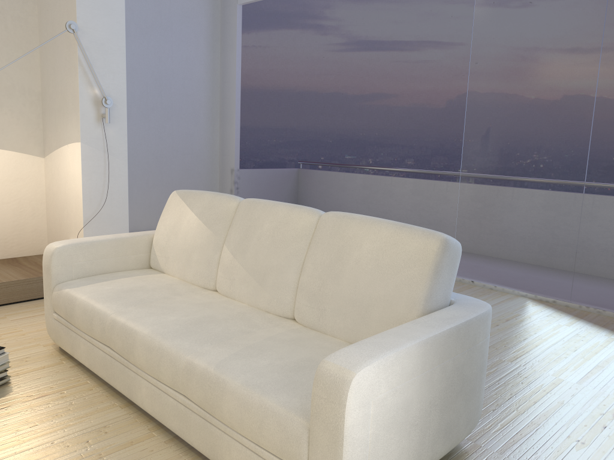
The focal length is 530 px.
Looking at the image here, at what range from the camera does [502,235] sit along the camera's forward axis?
14.2ft

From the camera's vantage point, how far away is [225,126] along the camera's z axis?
673cm

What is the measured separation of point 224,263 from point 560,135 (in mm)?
2774

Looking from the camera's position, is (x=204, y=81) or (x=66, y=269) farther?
(x=204, y=81)

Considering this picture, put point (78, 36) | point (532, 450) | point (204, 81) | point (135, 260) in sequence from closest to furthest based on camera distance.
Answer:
point (532, 450)
point (135, 260)
point (78, 36)
point (204, 81)

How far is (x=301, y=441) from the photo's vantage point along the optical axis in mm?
1513

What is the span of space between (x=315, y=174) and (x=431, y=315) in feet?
18.2

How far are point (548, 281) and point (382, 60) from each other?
648 centimetres

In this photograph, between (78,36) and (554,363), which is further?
(78,36)

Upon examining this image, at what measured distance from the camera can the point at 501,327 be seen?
11.4 feet

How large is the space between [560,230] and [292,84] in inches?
264

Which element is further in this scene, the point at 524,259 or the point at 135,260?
the point at 524,259

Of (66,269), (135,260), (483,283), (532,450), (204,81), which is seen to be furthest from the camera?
(204,81)

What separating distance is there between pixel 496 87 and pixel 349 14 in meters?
5.94

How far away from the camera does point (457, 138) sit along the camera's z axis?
31.7 feet

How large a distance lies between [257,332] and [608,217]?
2884mm

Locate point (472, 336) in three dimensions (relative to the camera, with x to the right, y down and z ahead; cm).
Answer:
(58, 37, 186)

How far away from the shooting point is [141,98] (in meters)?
6.02

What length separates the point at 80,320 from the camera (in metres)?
2.53

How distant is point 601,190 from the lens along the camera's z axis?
12.4ft

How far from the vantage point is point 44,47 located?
13.2 feet

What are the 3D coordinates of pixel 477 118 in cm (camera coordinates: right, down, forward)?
(141, -92, 439)

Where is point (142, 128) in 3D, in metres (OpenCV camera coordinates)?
(-1.88, -1.16, 6.07)
